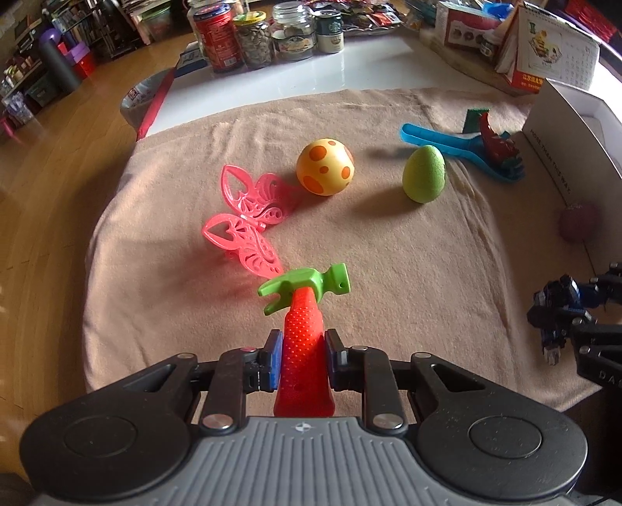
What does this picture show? A robot gripper holds a toy hammer over a table covered with a tan cloth, with a few colourful toys lying on it and jars and boxes behind.
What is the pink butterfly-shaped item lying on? A tan cloth
Kindly provide the distance between the point at [401, 245] and the cloth @ [389, 273]. Use mm. 35 millimetres.
As seen in the photo, which lies farther from the camera: the toy hammer @ [303, 308] or the point at [235, 32]? The point at [235, 32].
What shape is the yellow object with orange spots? Round, like a ball or egg
